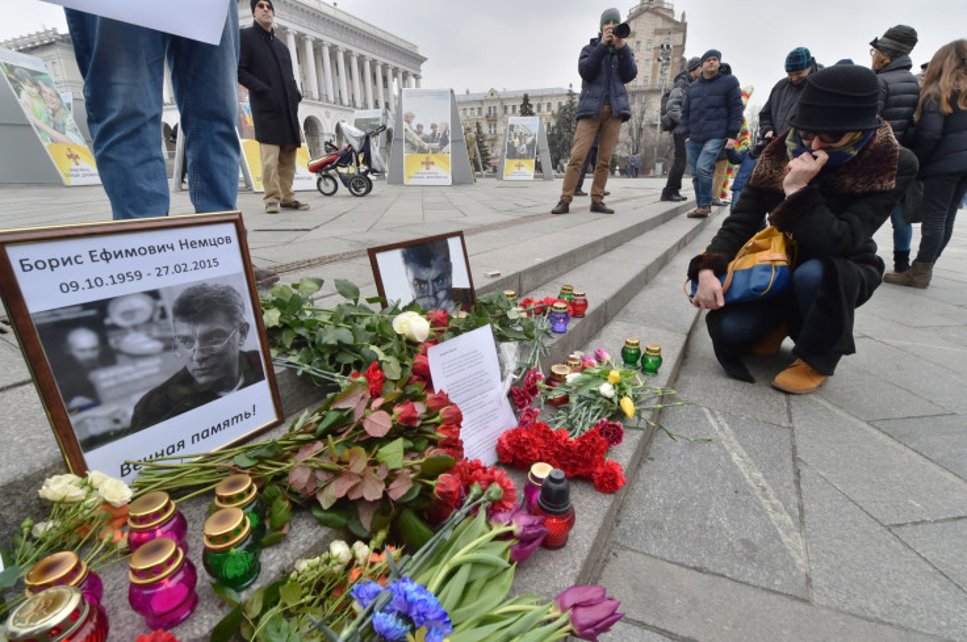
Prompt: Which is nearer to the camera, would you say: the black knit hat near (x=838, y=100) or the man holding camera near (x=601, y=107)?
Response: The black knit hat.

Prompt: Depth to the surface at (x=122, y=246), please.
Response: Roughly 1.08 metres.

Prompt: I need the actual distance from the black knit hat near (x=838, y=100) to the small framed photo near (x=425, y=272), not the on-screen one.
Response: Roughly 1.41 metres.

